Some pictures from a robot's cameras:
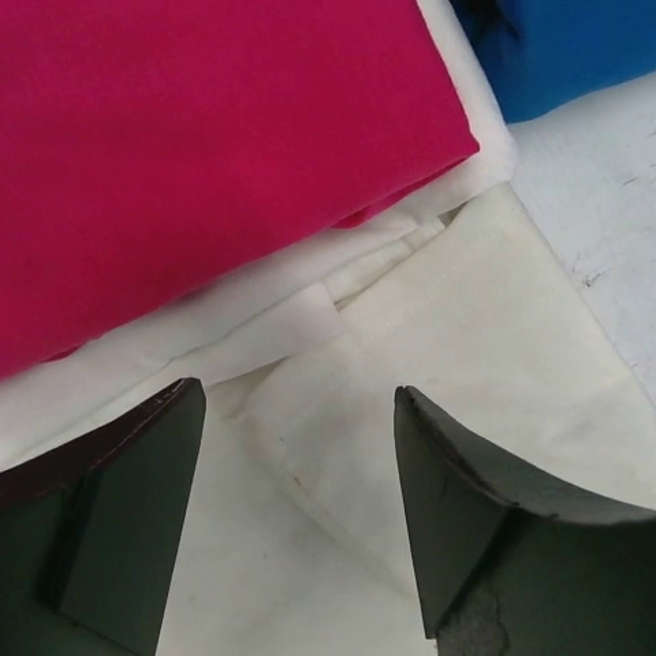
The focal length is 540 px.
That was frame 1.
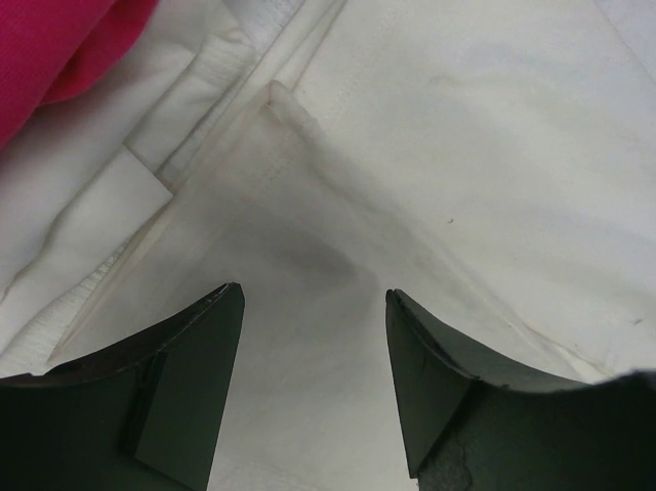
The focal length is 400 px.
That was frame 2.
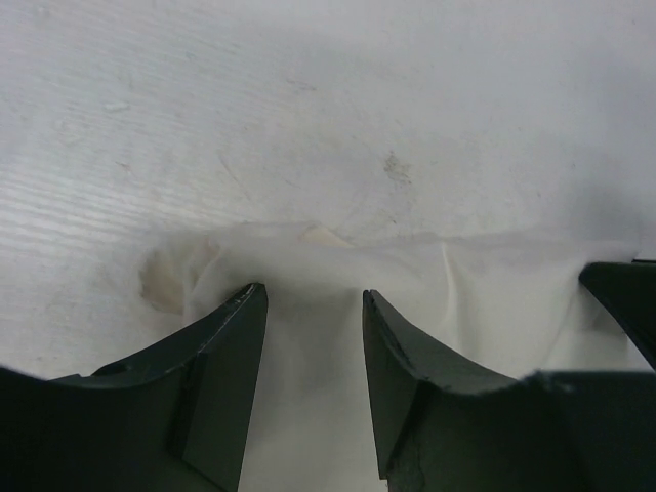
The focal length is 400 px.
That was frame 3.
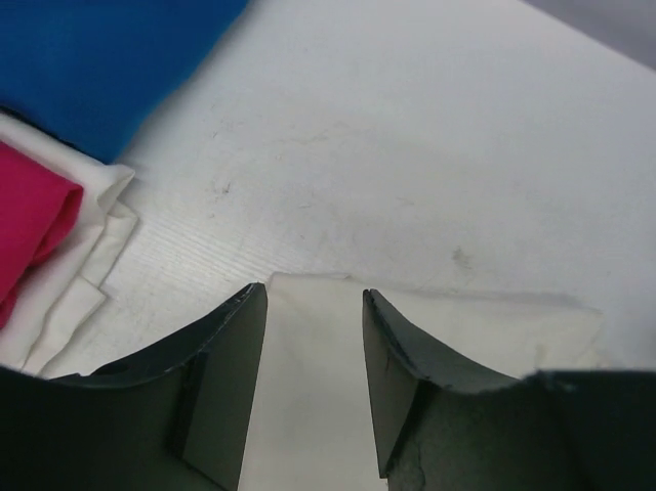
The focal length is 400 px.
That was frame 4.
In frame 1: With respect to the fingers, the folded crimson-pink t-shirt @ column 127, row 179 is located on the left.
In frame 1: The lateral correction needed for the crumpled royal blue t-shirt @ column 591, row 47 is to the right.
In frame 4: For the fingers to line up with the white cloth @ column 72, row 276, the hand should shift 0.16 meters left.
